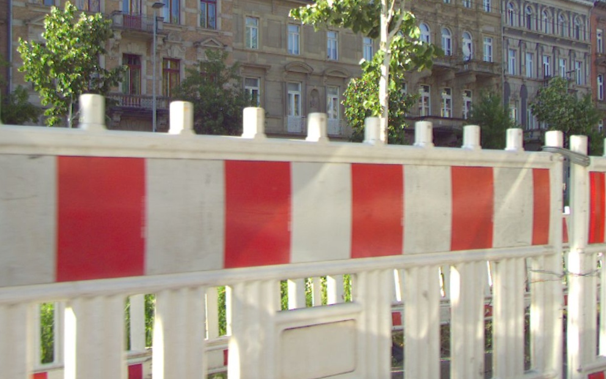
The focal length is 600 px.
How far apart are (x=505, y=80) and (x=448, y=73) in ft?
26.6

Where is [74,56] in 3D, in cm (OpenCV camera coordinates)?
(-549, -309, 1382)

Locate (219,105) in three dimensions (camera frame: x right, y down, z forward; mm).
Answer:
(-3764, -3568, 26424)

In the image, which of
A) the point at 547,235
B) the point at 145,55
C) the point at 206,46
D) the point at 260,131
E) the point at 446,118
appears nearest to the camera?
the point at 547,235

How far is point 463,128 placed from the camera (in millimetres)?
39501

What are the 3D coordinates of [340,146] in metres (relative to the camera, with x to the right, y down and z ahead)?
(2.26, -2.64, 39.04)

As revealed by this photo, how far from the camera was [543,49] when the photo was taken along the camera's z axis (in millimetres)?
52314

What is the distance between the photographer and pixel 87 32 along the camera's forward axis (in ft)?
43.3

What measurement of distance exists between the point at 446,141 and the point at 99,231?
35.6m

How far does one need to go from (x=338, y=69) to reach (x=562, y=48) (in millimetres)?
25287

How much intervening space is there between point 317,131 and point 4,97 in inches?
793

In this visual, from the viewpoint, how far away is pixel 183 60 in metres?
31.7

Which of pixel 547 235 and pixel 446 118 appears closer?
pixel 547 235

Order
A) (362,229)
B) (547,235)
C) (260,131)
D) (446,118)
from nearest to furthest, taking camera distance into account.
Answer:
(362,229)
(547,235)
(260,131)
(446,118)

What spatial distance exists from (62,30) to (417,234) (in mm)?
12752

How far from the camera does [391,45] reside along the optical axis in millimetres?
6340

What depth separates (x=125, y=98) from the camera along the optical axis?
2873 cm

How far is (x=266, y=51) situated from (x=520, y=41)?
80.4 feet

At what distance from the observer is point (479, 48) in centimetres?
4676

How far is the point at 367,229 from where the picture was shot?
1731mm

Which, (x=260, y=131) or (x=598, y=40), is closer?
(x=260, y=131)

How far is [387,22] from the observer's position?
6.67m

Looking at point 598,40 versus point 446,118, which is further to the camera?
point 598,40
